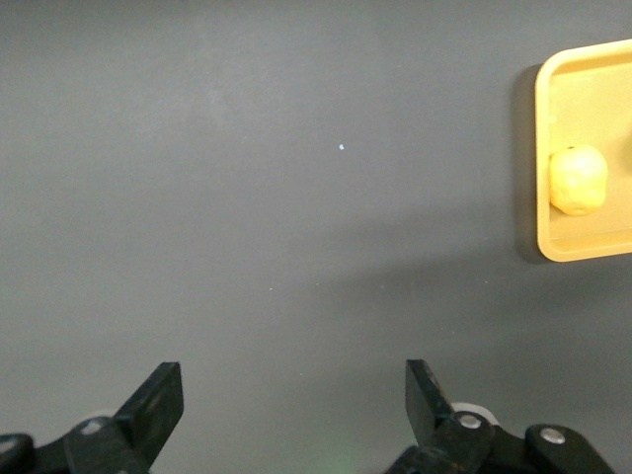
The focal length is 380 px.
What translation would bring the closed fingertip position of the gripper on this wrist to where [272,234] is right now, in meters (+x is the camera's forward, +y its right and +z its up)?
(0.366, -0.055, 0.072)

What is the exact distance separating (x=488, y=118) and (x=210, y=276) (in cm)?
43.1

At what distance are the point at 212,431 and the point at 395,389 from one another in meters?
0.300

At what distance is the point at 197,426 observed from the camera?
61.1 cm

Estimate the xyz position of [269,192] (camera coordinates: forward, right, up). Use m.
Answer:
(0.516, -0.067, 0.066)

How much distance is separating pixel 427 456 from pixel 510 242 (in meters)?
0.512

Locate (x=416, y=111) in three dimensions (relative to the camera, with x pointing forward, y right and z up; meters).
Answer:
(0.489, 0.125, 0.167)

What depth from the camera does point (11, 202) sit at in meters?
0.519

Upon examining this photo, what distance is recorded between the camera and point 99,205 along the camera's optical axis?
520 mm

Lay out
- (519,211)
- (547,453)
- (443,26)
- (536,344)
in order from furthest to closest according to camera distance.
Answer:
(536,344) → (519,211) → (443,26) → (547,453)

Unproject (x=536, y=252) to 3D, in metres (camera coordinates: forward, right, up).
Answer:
(0.536, 0.307, -0.016)

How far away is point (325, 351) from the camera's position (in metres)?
0.576

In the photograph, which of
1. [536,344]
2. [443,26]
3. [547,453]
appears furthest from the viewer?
[536,344]

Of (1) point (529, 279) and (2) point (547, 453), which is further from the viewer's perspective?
(1) point (529, 279)

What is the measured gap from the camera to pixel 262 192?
0.516 meters

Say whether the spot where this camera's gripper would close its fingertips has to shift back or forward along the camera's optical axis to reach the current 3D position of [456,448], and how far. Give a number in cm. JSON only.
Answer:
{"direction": "back", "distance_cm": 7.1}

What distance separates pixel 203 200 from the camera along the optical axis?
20.42 inches

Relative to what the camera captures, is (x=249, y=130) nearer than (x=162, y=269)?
Yes

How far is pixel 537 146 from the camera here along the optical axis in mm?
473

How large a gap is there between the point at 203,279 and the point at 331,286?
183 mm

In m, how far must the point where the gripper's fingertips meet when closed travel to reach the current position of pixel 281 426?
0.506

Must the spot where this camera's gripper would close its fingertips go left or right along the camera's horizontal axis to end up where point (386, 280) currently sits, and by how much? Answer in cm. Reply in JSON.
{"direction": "right", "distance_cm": 10.7}

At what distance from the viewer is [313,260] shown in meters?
0.540

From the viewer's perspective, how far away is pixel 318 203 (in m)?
0.520

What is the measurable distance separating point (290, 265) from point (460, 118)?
0.299 meters

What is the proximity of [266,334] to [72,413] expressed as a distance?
0.345 metres

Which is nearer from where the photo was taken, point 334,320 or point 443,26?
point 443,26
